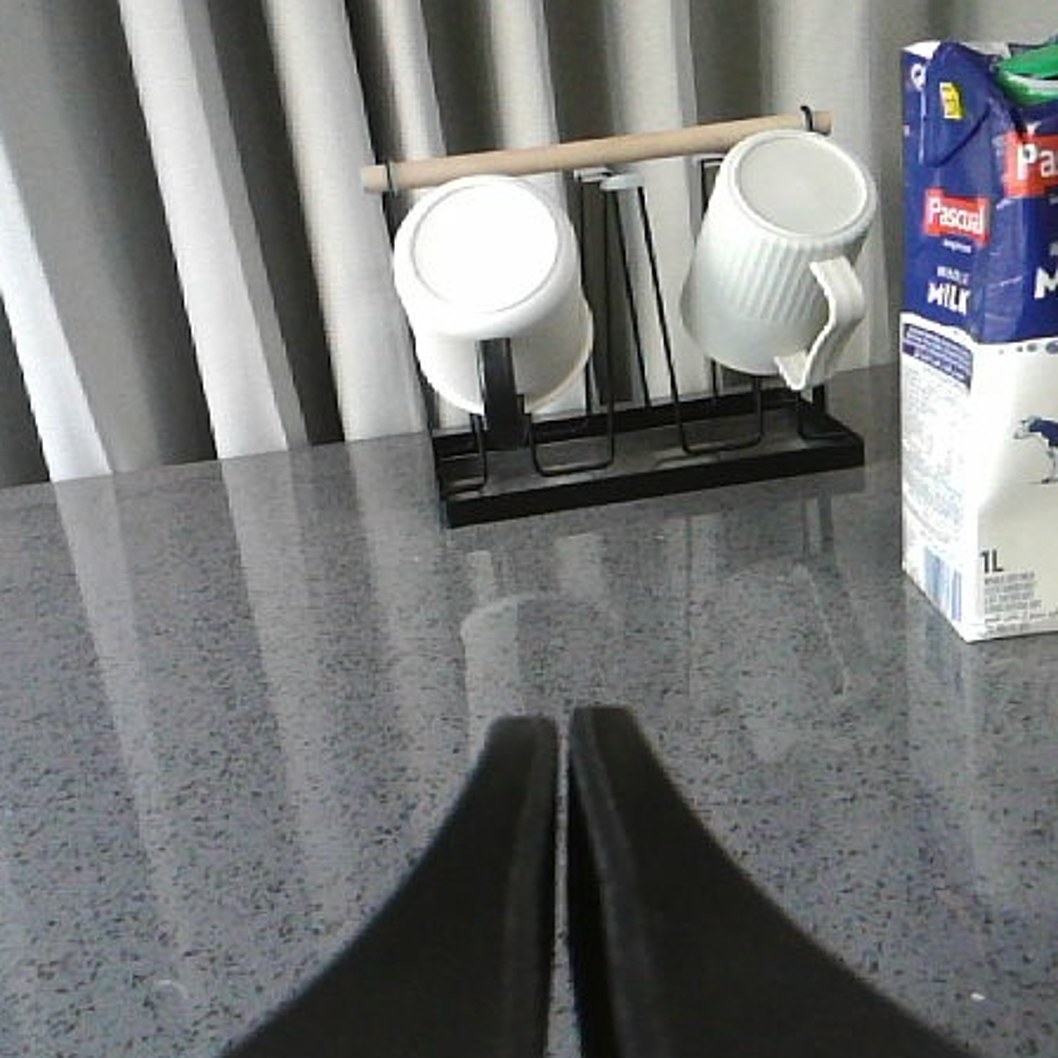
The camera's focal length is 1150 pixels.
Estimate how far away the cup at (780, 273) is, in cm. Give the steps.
Real size ≈ 11.8 cm
Edges: (749, 371), (824, 137)
Size in pixels = sqrt((824 - 749)^2 + (371 - 137)^2) = 246 px
Distance = focal length * real size / size in pixels = 1150 * 11.8 / 246 = 55.2 cm
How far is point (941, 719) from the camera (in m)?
0.378
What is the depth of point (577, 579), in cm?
51.5
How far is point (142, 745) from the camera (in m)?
0.425
